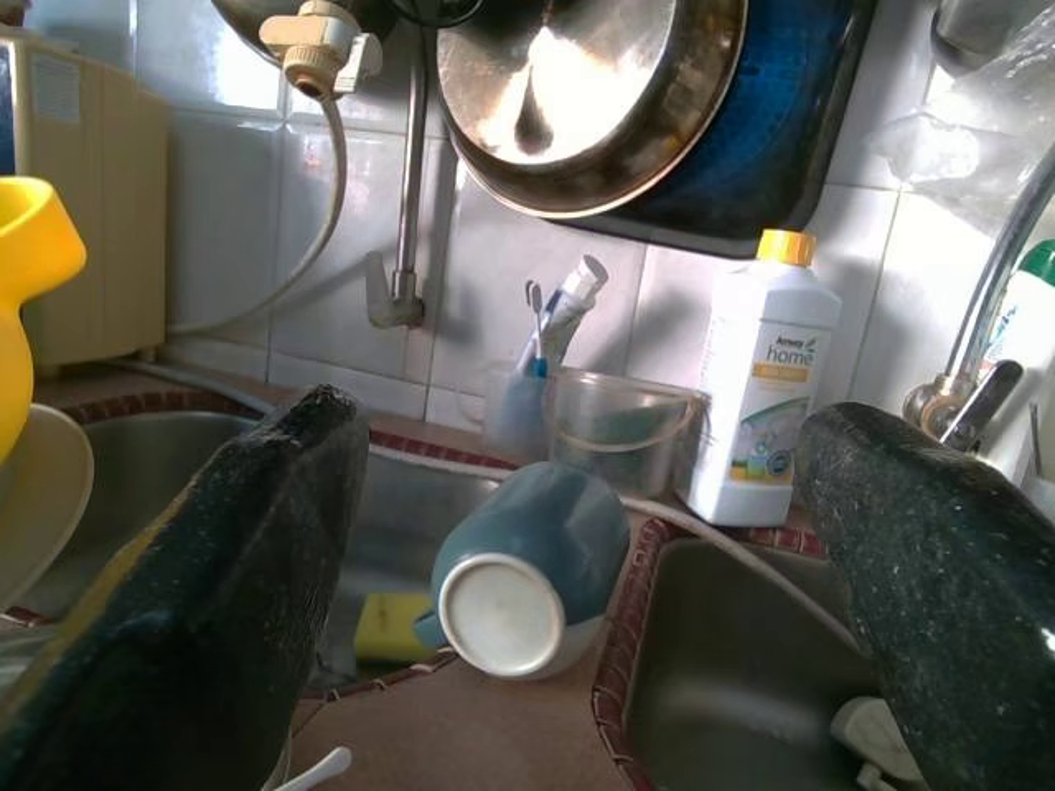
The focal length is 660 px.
Input: Looking at the mug @ [525, 575], how wide is it?
A. 3.0in B. 4.6in
Output: A
Input: What's the depth to the mug @ [525, 575]?
A. 10.7in B. 5.6in
Output: A
Input: How far does the camera sit from the shallow round metal dish @ [577, 102]?
A. 37.9in B. 72.7in C. 139.3in D. 19.8in
Output: D
